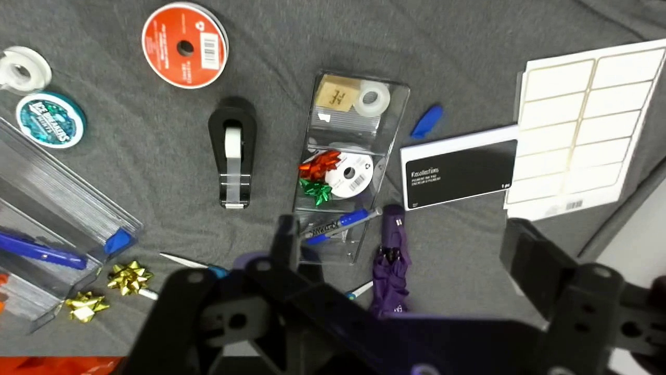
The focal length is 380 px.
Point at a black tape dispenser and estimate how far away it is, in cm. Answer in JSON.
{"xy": [250, 145], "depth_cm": 52.7}
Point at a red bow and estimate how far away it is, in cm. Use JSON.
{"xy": [320, 164], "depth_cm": 55.9}
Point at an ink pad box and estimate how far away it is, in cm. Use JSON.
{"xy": [463, 174], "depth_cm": 66.2}
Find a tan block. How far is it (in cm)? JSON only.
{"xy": [336, 94], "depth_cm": 52.0}
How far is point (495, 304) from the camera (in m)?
0.905
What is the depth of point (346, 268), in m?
0.768
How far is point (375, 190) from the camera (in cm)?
63.6
